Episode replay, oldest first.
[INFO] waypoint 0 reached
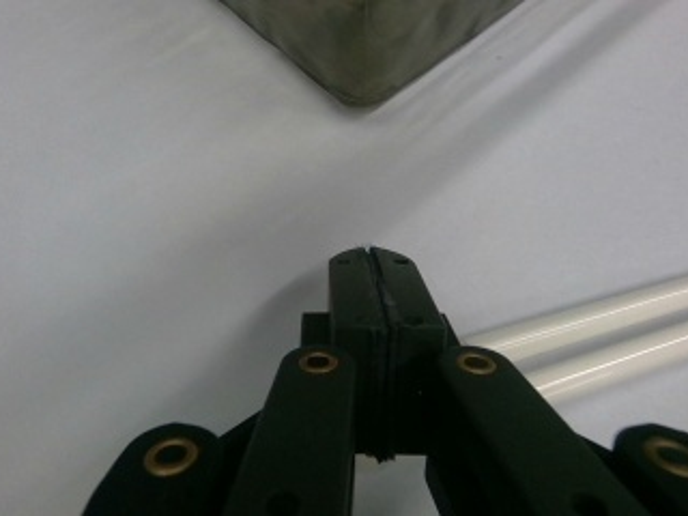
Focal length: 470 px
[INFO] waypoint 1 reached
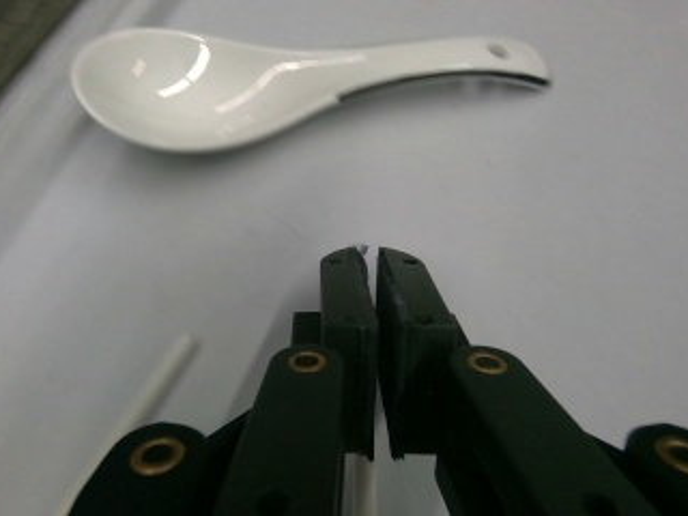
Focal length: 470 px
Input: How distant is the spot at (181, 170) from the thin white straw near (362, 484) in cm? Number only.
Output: 9.5
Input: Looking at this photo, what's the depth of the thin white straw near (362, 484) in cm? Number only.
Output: 9.2
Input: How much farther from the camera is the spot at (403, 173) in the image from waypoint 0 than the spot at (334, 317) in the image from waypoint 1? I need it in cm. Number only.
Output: 5.7
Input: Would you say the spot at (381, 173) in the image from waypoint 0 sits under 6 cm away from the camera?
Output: no
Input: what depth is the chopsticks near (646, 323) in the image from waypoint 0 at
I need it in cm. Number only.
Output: 11.7
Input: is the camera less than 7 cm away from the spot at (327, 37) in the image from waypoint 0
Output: no
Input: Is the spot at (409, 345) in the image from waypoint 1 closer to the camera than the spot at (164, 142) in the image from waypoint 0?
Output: yes
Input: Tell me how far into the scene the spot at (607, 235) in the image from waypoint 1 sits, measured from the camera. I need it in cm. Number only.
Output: 12.7
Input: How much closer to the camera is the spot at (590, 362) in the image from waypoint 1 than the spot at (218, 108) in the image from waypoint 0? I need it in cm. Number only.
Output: 2.9
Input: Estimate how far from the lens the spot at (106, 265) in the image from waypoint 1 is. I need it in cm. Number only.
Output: 12.0
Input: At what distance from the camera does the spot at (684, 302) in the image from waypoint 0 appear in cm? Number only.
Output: 11.9
